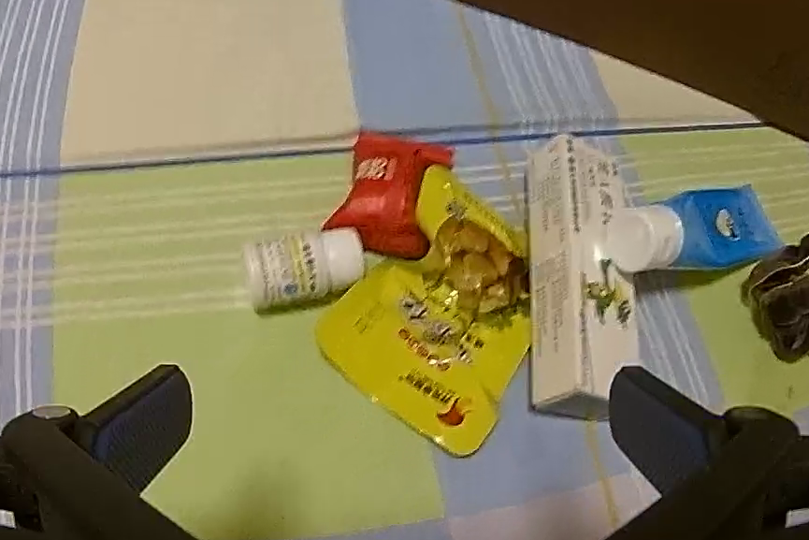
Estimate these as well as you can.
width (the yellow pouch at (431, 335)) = 0.07 metres.
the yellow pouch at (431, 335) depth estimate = 0.29 metres.
